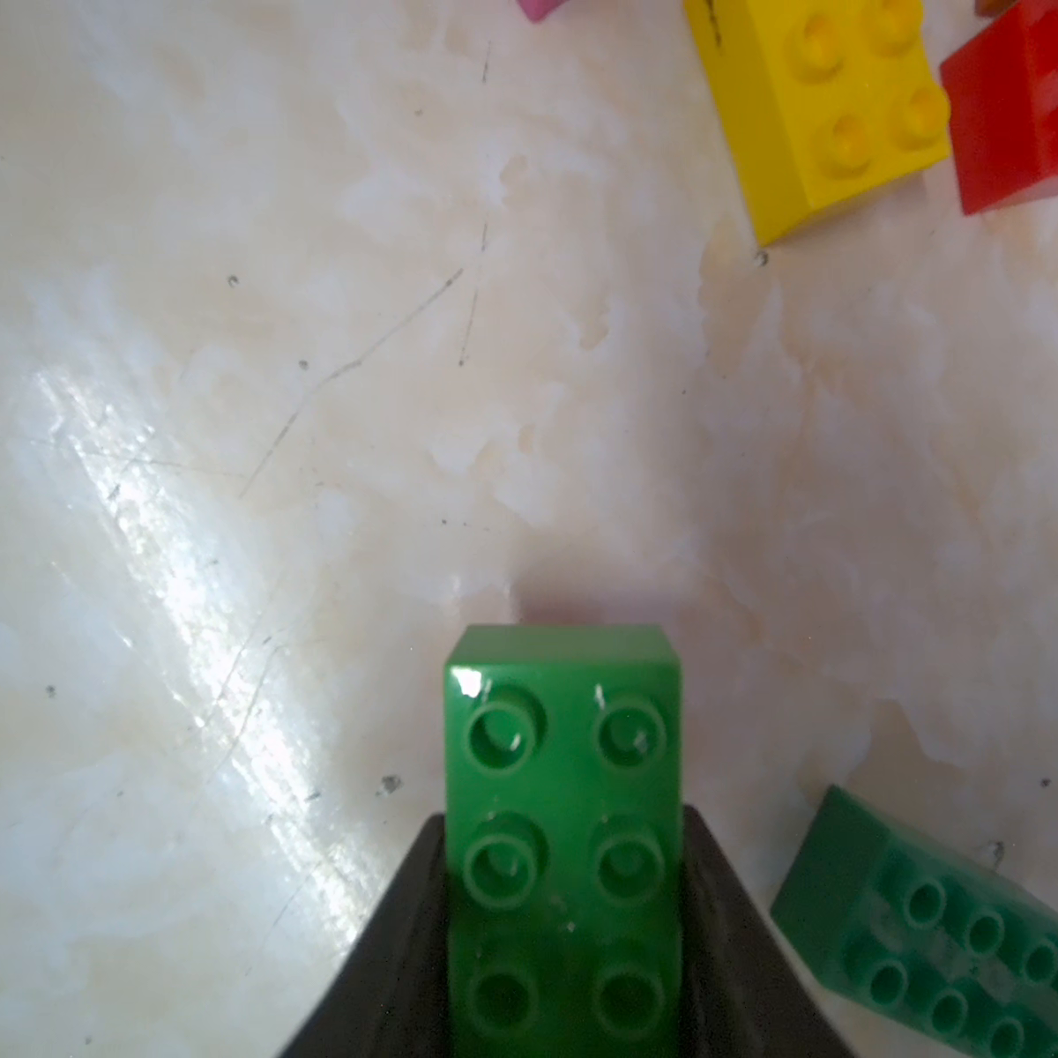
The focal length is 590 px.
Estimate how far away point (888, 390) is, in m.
0.134
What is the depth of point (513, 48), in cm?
11.3
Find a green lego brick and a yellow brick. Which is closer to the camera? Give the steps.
Green lego brick: at (560, 699), depth ≈ 8.2 cm
Yellow brick: at (830, 97), depth ≈ 10.6 cm
Depths: 8.2 < 10.6
Closer: green lego brick
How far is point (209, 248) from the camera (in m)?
0.104
